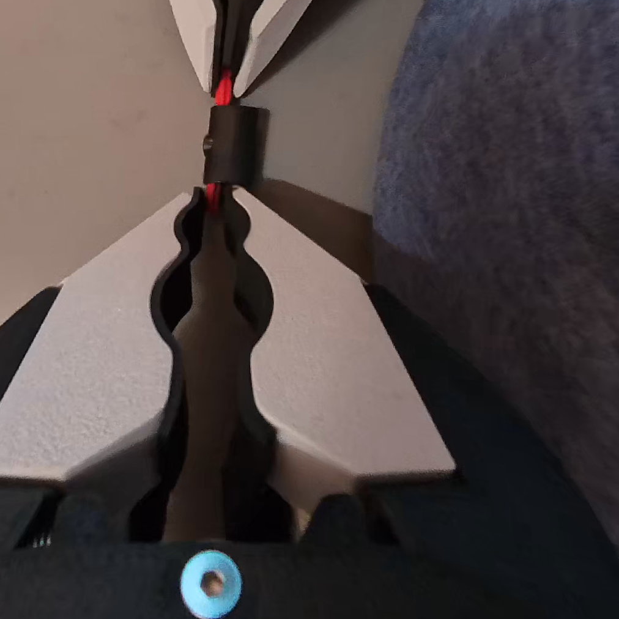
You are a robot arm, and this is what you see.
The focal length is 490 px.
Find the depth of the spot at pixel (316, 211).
approx. 6.0 in
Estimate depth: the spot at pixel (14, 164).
approx. 5.4 in
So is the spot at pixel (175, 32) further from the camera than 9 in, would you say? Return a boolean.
false
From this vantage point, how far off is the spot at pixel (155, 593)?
approx. 2.0 in
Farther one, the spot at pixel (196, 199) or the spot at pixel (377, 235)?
the spot at pixel (377, 235)
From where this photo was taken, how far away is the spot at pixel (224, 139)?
approx. 5.5 in
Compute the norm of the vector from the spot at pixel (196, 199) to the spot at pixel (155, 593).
approx. 3.5 in
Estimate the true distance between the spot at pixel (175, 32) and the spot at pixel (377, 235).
approx. 3.7 in
